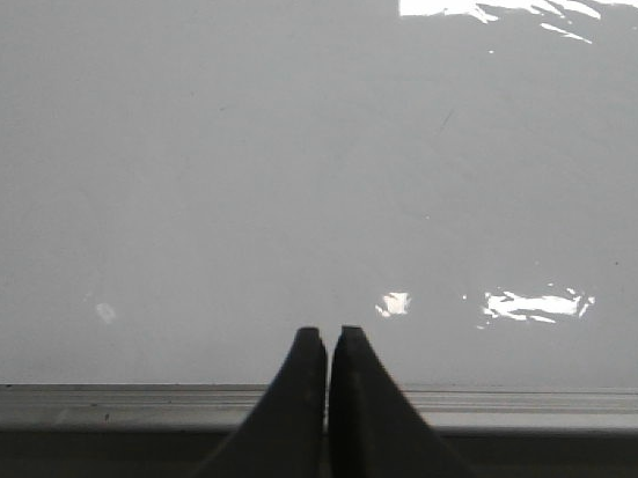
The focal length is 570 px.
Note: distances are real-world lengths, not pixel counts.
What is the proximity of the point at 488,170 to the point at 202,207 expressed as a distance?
0.446 ft

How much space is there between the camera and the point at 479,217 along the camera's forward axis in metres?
0.26

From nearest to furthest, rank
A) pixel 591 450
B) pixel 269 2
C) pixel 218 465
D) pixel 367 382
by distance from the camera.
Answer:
pixel 218 465 → pixel 367 382 → pixel 591 450 → pixel 269 2

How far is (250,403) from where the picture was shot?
240 mm

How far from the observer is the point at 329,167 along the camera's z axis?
0.888 ft

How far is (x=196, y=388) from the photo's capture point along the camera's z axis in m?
0.25

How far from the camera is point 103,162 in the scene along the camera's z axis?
281 mm

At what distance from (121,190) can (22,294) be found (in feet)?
0.21

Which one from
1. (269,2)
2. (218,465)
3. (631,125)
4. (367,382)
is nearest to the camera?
(218,465)

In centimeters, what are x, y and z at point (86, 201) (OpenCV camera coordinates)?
(-11.2, -1.8, 27.8)

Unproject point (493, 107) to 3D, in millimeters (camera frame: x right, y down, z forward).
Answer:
(83, -63, 268)

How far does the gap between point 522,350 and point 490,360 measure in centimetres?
1.5

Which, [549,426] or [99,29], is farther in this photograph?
[99,29]

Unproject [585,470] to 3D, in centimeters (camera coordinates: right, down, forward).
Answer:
(10.6, 9.2, 23.4)

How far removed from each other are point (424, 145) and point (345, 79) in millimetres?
51

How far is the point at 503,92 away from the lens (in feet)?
0.88

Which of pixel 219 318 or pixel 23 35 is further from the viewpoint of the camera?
pixel 23 35

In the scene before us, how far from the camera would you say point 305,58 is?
0.921 feet

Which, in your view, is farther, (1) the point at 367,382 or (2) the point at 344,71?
(2) the point at 344,71

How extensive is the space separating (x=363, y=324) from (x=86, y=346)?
0.411 feet

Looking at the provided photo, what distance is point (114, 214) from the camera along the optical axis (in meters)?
0.28

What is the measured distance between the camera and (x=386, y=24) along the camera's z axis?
279 mm

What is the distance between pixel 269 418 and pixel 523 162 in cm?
21.8
